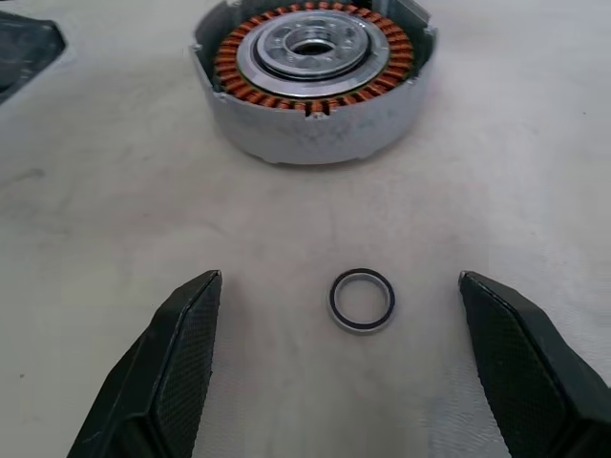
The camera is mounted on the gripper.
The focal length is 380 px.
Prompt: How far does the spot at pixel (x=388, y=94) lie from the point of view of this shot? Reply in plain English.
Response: The depth is 4.6 in.

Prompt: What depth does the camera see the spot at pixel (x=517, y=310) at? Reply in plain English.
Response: That's 3.0 in.

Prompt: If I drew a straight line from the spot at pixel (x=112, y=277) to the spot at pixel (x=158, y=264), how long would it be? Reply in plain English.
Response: I get 0.6 in.

